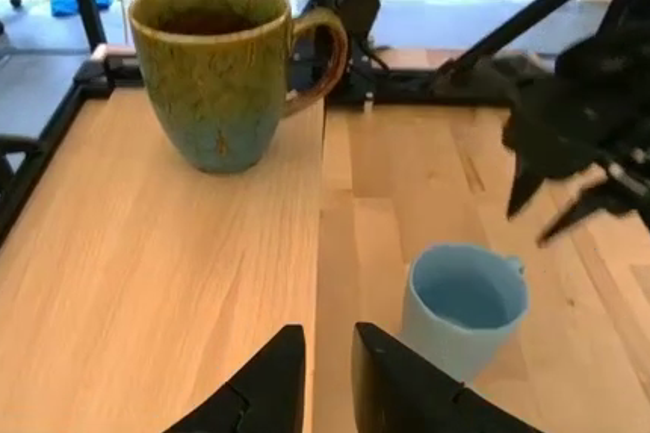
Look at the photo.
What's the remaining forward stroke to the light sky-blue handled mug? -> approximately 28.7 cm
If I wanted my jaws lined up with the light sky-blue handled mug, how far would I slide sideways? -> right 14.5 cm
